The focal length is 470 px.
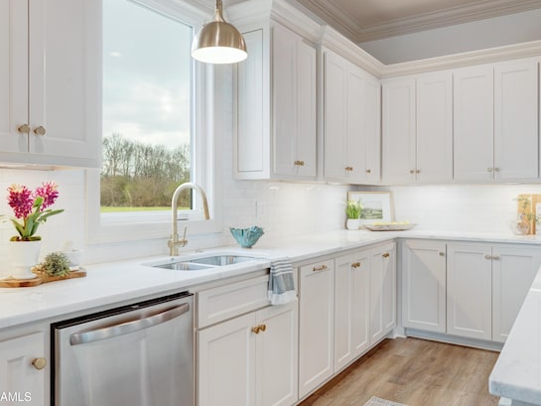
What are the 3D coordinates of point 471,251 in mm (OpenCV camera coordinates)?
(1696, 412, 3970)

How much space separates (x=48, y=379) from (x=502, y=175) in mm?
3938

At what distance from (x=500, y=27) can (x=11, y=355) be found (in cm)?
480

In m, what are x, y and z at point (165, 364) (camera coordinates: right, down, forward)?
(-0.41, 0.62, 1.78)

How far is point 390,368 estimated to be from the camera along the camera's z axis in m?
3.48

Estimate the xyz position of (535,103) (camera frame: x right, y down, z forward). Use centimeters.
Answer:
(226, -85, 401)

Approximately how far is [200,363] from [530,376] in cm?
140

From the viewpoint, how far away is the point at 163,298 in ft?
6.02

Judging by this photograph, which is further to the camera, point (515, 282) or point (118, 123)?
point (515, 282)

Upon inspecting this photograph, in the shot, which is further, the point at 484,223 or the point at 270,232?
the point at 484,223

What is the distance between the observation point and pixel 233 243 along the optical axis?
10.6 feet

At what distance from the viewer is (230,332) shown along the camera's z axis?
216 centimetres

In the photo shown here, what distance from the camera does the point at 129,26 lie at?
8.63 ft

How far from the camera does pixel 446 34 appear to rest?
4734mm

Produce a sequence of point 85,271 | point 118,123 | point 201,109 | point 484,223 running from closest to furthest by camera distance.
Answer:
point 85,271, point 118,123, point 201,109, point 484,223

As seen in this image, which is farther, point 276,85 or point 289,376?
point 276,85

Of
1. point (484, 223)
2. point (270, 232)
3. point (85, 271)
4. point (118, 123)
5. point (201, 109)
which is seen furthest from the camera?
point (484, 223)

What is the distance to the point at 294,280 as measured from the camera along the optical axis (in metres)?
2.62

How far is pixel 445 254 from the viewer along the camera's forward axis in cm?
407

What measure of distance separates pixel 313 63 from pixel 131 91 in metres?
1.49

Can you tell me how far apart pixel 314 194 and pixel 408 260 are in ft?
3.43

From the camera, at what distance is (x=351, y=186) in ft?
16.4

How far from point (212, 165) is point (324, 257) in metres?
0.94
